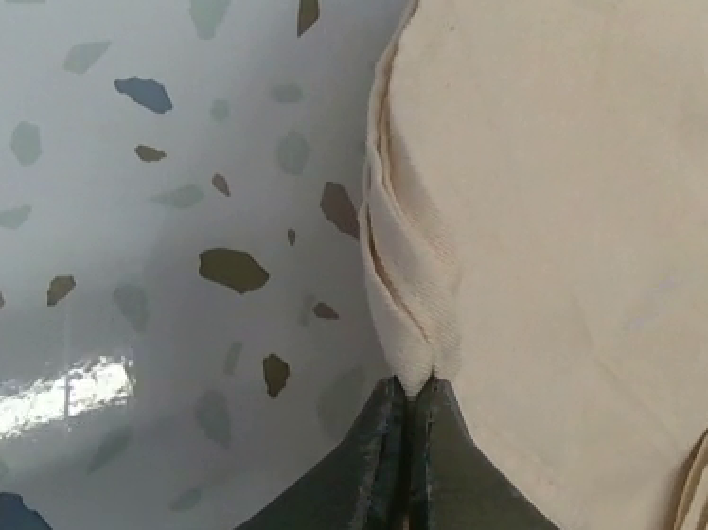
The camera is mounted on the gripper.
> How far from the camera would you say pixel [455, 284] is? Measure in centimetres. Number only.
15.1
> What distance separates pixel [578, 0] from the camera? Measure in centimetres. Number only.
19.0
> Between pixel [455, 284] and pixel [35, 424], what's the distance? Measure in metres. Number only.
0.111
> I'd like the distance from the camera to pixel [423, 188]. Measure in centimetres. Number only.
14.8
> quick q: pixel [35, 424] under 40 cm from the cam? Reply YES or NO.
YES
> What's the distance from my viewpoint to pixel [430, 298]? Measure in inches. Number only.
5.7
